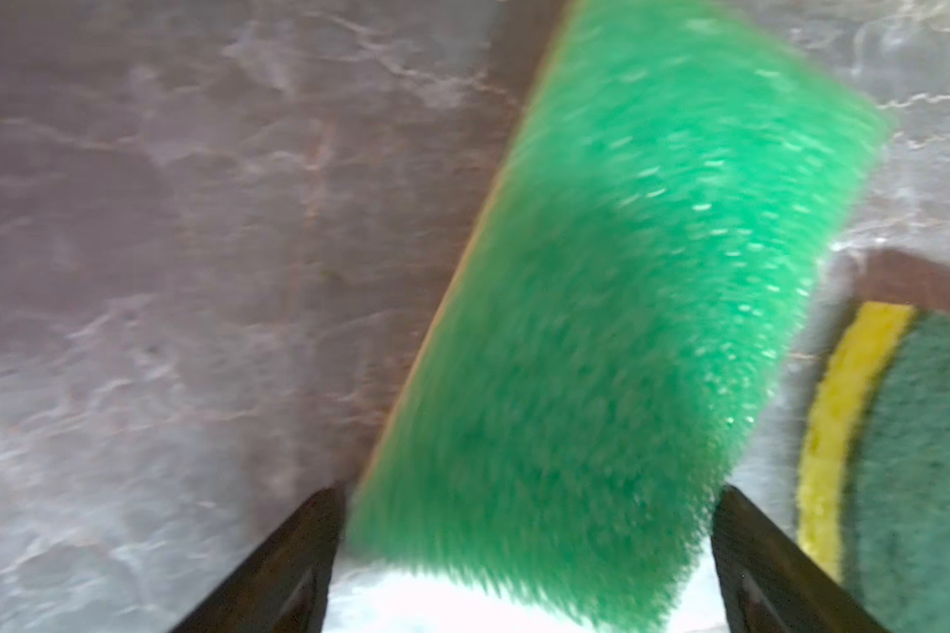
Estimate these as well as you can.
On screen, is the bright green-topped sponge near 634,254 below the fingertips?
No.
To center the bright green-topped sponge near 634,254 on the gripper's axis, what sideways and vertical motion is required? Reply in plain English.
0.023 metres right and 0.050 metres up.
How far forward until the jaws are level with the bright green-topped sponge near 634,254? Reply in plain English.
The bright green-topped sponge near 634,254: 0.017 metres.
